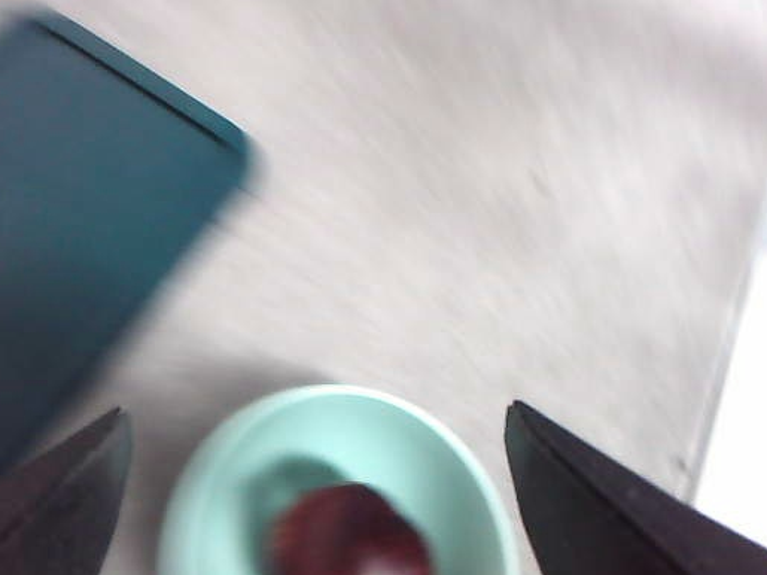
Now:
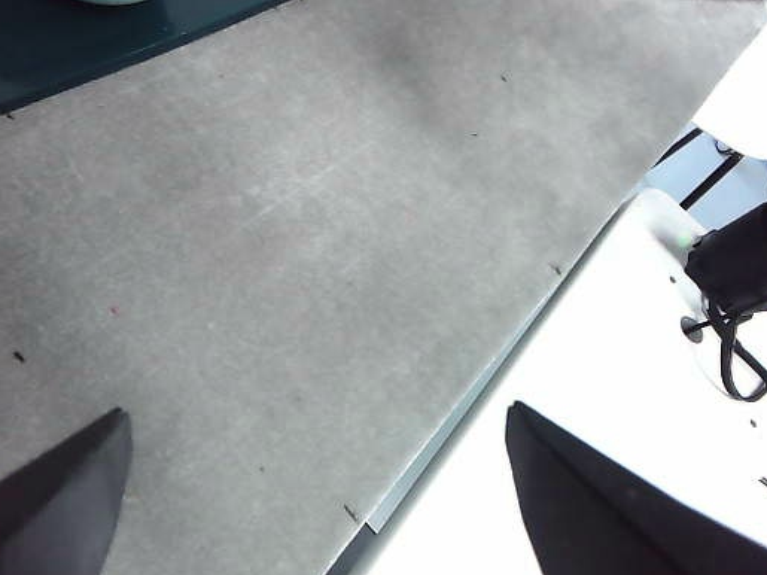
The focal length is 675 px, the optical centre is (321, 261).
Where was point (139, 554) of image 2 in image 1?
out of view
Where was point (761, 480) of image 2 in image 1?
out of view
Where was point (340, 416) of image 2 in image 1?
out of view
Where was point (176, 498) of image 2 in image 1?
out of view
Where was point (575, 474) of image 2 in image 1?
on the gripper
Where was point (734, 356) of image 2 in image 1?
out of view
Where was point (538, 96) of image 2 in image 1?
[590, 190]
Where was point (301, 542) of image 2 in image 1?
out of view
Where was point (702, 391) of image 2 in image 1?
out of view
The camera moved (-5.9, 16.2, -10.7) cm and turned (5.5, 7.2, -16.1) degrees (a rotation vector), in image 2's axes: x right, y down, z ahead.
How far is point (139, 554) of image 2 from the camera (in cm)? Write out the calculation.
Match in image 1: out of view, so can't triangulate
Depth ≈ 26.6 cm
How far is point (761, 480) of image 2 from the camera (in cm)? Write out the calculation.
Match in image 1: out of view, so can't triangulate
Depth ≈ 42.9 cm
